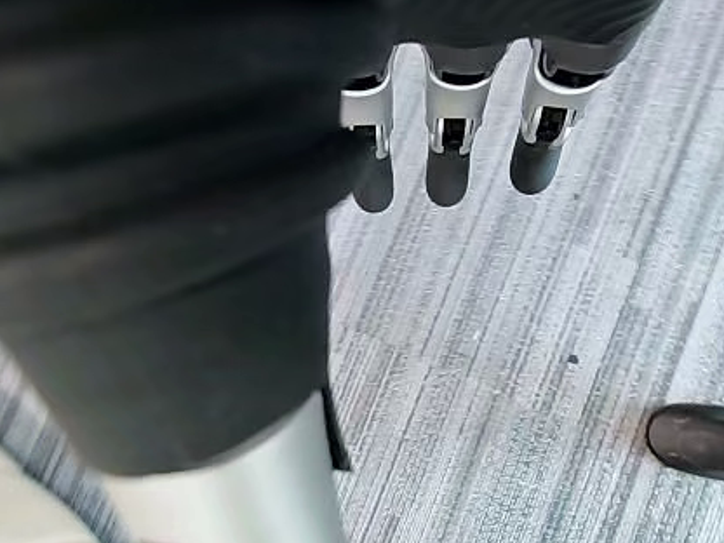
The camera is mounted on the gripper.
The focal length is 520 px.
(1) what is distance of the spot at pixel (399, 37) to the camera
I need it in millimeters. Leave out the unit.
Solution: 80
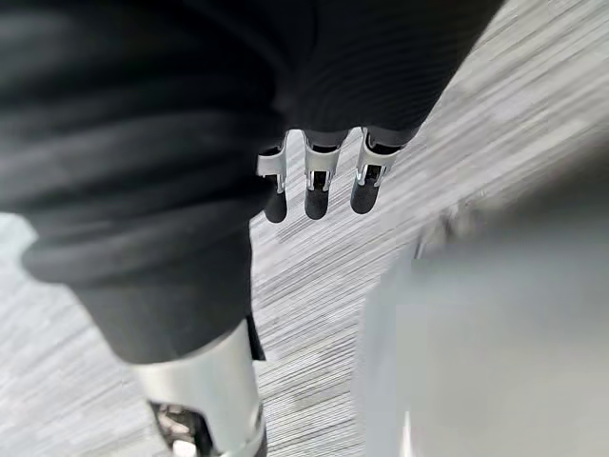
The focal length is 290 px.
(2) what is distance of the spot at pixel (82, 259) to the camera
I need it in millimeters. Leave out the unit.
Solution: 44
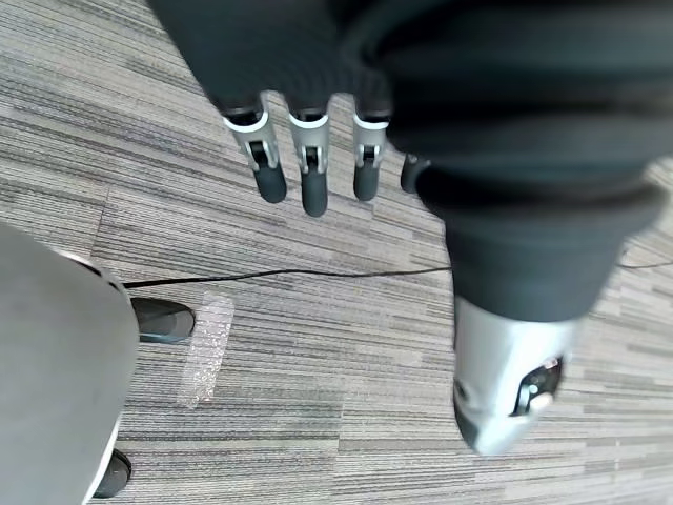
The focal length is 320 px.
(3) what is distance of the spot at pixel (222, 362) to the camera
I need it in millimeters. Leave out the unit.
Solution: 558
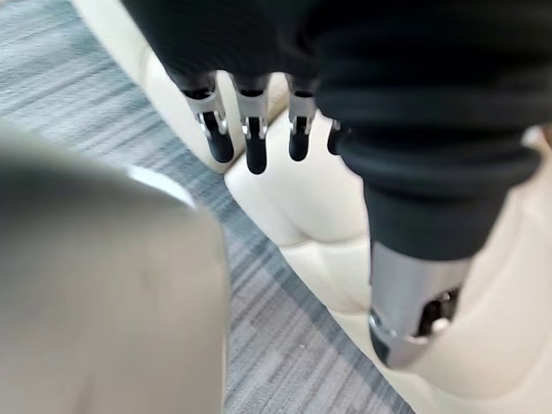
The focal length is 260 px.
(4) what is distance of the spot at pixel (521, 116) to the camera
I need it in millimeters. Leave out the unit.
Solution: 48
